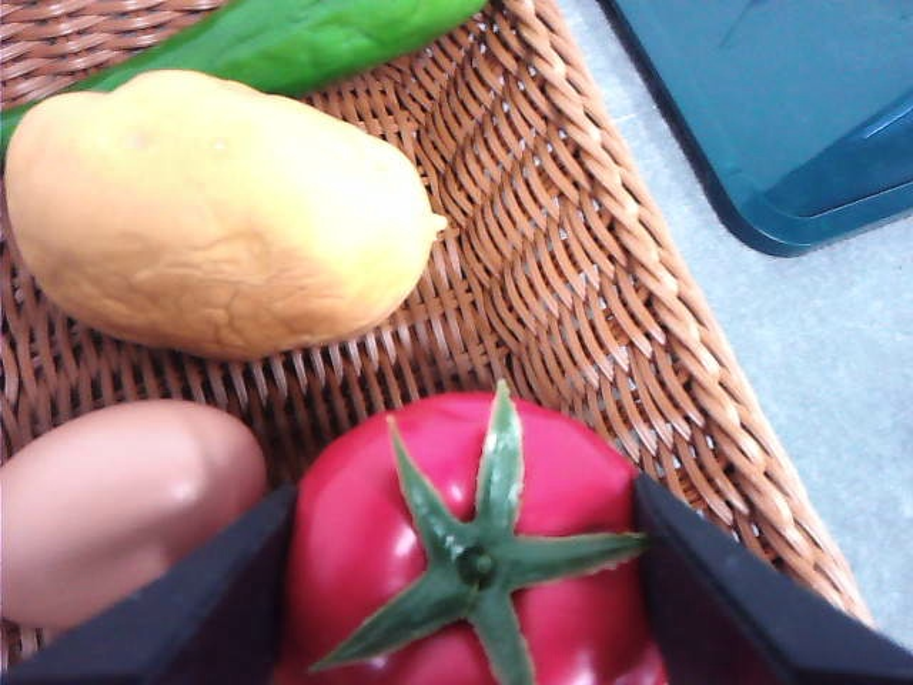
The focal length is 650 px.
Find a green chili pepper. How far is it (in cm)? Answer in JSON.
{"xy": [314, 34], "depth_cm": 17.4}
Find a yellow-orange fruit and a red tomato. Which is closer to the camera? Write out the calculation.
Yellow-orange fruit: at (214, 214), depth ≈ 13.7 cm
Red tomato: at (357, 550), depth ≈ 9.1 cm
Comparison: 9.1 < 13.7
Closer to the camera: red tomato
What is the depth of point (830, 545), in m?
0.138
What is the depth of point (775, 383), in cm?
22.1
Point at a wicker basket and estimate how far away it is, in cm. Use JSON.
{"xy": [612, 284], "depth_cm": 16.3}
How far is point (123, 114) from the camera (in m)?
0.141
